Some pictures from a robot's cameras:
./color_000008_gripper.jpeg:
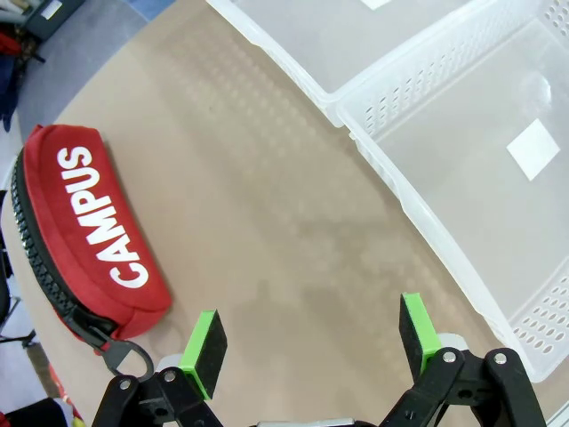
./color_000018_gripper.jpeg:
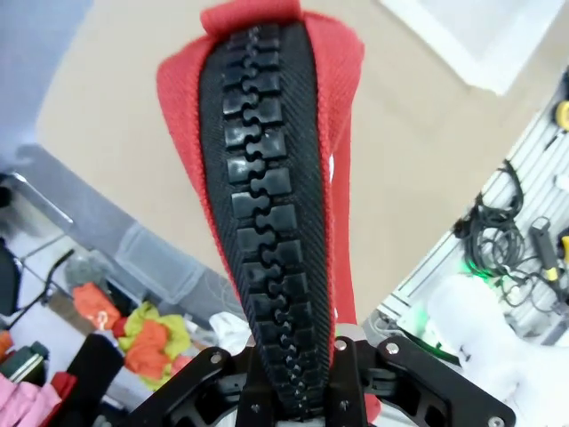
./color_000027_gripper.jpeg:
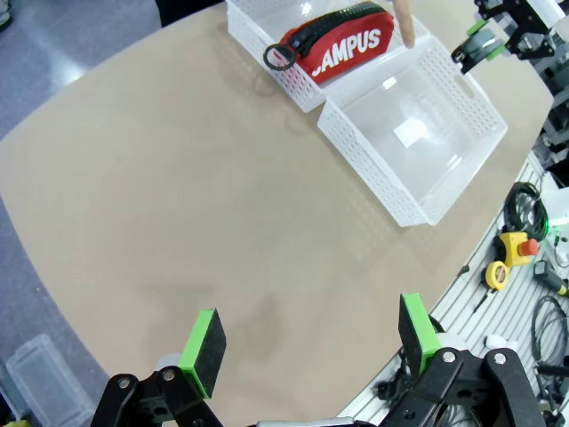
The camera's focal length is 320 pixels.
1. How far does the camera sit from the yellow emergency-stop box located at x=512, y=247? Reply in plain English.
The depth is 59.9 cm.
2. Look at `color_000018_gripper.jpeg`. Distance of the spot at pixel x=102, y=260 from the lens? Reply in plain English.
Somewhere near 142.4 cm.
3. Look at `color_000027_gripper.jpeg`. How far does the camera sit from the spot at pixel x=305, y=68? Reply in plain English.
It's roughly 40.0 cm from the lens.
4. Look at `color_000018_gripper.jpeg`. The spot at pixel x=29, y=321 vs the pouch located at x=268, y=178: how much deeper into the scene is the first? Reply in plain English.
Around 148.9 cm, I think.
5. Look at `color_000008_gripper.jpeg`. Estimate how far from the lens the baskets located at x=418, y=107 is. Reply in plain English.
Somewhere near 23.5 cm.
